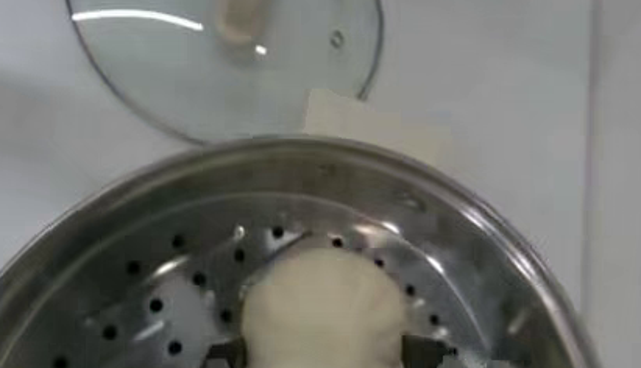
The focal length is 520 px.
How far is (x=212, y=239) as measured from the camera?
0.871ft

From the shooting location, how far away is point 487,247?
25.4 cm

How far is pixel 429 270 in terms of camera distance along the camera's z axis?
282mm

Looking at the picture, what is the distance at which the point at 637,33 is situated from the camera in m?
0.58

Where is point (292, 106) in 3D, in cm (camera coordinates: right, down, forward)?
(-2.6, -6.7, 46.5)

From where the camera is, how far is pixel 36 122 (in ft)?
1.30

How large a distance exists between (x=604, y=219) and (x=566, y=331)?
33.8cm

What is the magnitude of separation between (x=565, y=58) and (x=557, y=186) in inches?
5.95

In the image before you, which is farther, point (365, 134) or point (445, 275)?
point (365, 134)

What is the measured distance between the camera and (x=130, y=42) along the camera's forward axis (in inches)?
17.03

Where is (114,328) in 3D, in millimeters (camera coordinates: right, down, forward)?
(-101, 70, 241)

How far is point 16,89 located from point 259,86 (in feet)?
0.63

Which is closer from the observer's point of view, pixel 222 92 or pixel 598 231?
pixel 222 92

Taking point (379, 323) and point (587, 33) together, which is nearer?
point (379, 323)

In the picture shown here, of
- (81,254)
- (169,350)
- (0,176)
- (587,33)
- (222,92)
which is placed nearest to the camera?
(81,254)

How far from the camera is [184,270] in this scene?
258mm

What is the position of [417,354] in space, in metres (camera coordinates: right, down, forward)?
(0.041, 0.073, 0.215)

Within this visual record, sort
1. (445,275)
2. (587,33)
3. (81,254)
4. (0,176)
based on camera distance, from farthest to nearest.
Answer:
(587,33) → (0,176) → (445,275) → (81,254)

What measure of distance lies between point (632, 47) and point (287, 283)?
52.5cm

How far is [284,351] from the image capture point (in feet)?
0.74

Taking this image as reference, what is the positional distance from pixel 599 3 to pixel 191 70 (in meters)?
0.49

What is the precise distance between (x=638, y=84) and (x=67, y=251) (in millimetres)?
569

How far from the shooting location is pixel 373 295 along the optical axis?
0.782 feet
